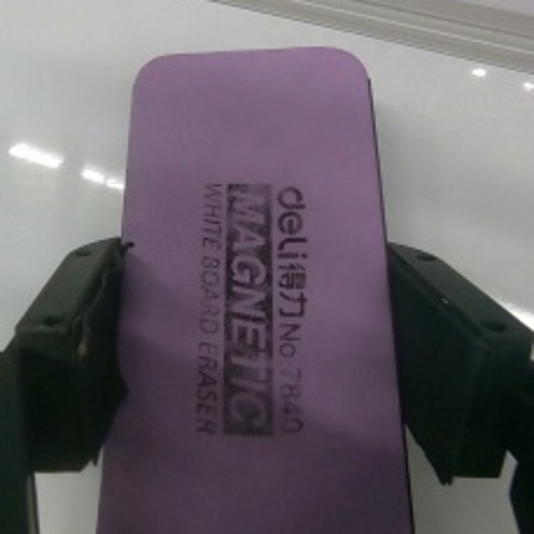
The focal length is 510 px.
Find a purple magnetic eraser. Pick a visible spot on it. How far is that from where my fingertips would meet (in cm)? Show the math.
Where the fingertips would meet: pixel (237, 292), depth ~ 11.2 cm
Purple magnetic eraser: pixel (255, 446), depth ~ 7.8 cm
Forward = object depth - fingertip depth = 7.8 - 11.2 = -3.4 cm
Right of the fingertips ~ 0.0 cm
Down from the fingertips ~ 2.1 cm
Total distance = sqrt(forward**2 + right**2 + down**2) = sqrt((-3.4)**2 + 0.0**2 + 2.1**2) = 4.0 cm
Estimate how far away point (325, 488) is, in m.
0.076
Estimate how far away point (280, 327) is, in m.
0.083
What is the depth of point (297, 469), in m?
0.077
